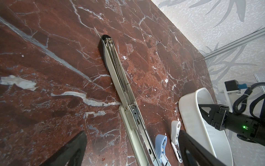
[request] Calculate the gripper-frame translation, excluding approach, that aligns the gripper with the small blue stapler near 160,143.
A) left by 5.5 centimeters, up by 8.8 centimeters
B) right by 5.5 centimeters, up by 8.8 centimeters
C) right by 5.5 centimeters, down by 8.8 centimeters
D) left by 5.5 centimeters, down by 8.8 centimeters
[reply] C
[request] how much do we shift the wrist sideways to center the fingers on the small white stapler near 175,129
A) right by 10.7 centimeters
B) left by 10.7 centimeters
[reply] A
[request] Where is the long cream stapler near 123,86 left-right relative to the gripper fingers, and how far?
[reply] left by 1.5 centimeters
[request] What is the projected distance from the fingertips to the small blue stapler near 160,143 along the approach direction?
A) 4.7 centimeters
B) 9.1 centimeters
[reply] A
